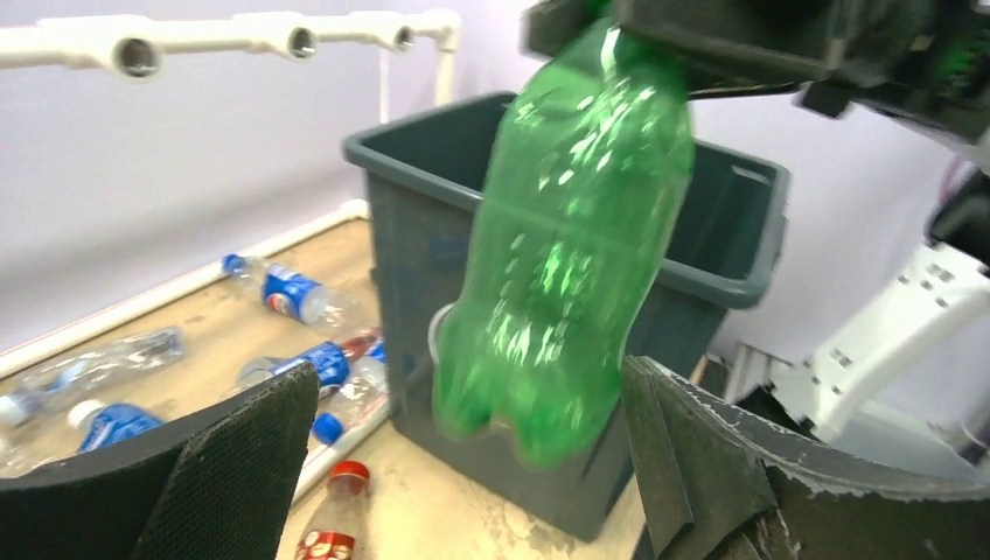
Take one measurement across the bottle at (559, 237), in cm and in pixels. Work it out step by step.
True size ~ 5.9 cm
Endpoints: (477, 211), (657, 270)
Size in the image = sqrt((657 - 477)**2 + (270 - 211)**2) = 189 px
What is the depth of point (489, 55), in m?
0.81
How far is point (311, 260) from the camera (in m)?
0.85
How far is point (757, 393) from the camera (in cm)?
49.8
